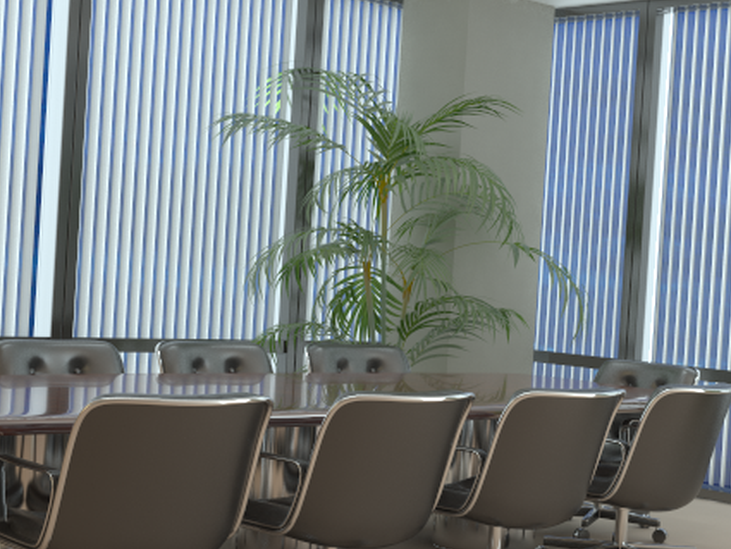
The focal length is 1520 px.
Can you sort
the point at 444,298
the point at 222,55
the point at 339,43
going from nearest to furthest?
the point at 444,298 < the point at 222,55 < the point at 339,43

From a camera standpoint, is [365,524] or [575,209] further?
[575,209]

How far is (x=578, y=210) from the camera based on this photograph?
9.95 metres

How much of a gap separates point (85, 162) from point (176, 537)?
4346 mm

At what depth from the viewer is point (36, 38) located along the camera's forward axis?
8.31m

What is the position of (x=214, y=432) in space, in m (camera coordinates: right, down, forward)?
(-0.45, 0.47, 4.56)

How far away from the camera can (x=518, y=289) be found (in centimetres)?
980

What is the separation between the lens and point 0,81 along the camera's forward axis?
8236 millimetres

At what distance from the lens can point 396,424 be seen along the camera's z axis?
500 cm

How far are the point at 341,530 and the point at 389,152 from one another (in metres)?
4.11

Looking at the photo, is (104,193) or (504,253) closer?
(104,193)

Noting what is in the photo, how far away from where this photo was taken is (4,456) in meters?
4.75

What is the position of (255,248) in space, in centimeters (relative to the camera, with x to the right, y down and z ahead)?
(-66, -16, 934)

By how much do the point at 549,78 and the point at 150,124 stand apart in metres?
2.68

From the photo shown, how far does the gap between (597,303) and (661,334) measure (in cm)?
56

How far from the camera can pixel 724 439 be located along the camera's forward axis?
8956mm

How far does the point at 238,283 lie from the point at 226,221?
379mm

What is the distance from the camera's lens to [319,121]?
9.61m

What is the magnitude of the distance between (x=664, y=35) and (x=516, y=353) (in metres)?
2.24

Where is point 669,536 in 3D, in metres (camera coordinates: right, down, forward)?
(1.54, 1.32, 7.54)

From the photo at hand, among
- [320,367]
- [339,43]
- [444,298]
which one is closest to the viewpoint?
[320,367]

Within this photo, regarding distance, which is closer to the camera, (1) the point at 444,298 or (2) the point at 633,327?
(1) the point at 444,298

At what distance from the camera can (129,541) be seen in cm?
453
